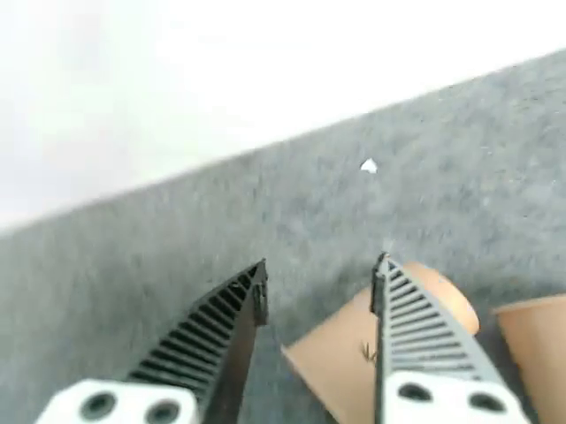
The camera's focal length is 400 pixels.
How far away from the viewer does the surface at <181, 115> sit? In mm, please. 325 mm
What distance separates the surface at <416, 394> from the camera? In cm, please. 7.5 cm
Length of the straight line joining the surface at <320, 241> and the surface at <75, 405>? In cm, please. 22.9 cm
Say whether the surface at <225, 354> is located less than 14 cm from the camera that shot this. yes
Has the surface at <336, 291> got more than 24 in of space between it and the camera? no
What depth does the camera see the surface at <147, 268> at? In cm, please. 30.4 cm
